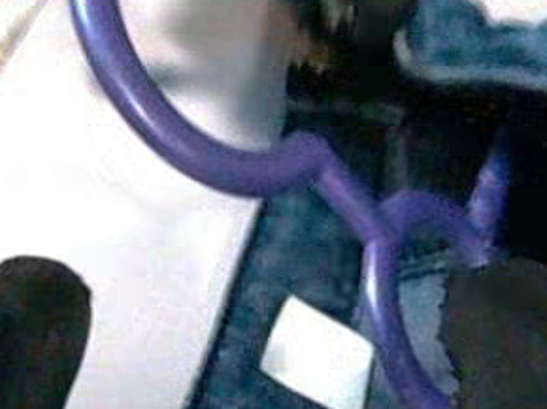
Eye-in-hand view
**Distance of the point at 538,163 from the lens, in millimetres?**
196 mm.

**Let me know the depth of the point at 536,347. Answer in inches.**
3.2 in.

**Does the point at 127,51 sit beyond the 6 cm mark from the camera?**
Yes.

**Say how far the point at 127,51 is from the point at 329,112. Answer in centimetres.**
12.2 cm.

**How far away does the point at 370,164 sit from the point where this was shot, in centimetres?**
20.3 cm.

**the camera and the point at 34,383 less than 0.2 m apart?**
Yes.

